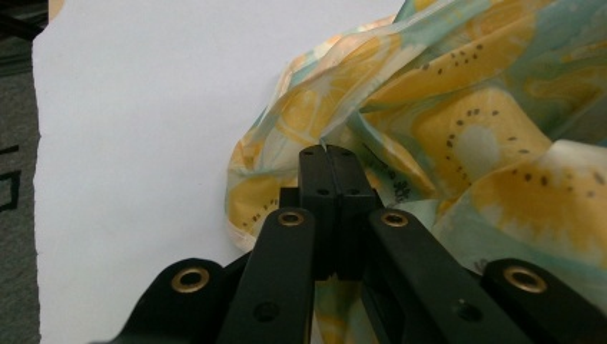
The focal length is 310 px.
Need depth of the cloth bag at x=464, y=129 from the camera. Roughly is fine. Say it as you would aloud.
Eleven centimetres.
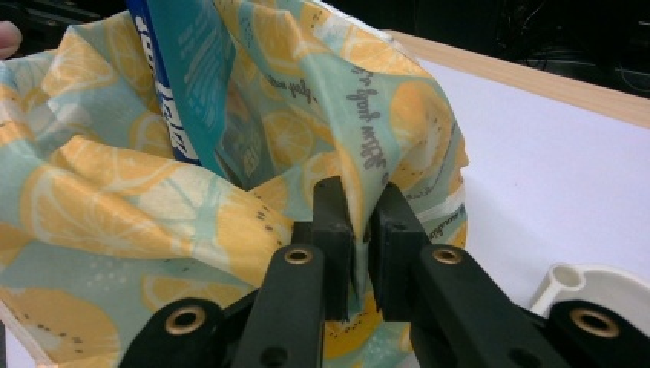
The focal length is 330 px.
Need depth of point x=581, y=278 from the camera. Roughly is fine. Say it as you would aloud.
Seventeen centimetres.
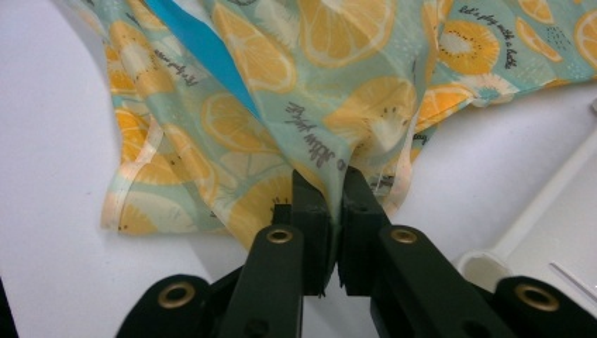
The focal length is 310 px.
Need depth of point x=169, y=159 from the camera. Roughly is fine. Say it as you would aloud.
Eleven centimetres.
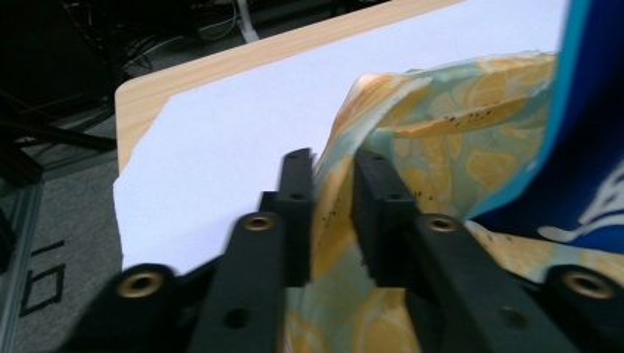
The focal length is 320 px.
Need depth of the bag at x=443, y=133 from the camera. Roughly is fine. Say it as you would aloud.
Fourteen centimetres.
